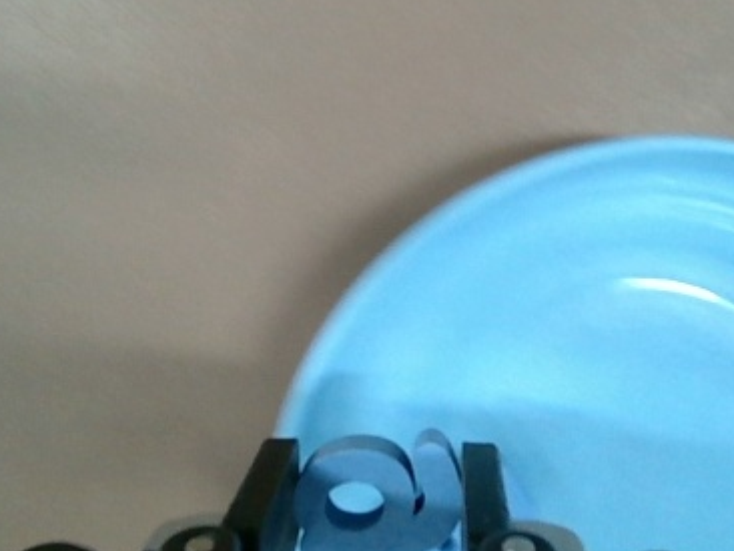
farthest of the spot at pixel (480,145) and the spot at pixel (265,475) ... The spot at pixel (480,145).
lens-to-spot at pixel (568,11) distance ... 19.7cm.
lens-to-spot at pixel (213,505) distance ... 22.4cm.
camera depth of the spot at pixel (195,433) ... 22.0cm.
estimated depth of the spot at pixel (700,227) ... 19.5cm.
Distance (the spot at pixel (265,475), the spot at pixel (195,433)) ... 7.7cm.
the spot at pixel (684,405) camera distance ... 21.1cm.
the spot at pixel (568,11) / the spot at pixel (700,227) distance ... 6.7cm.
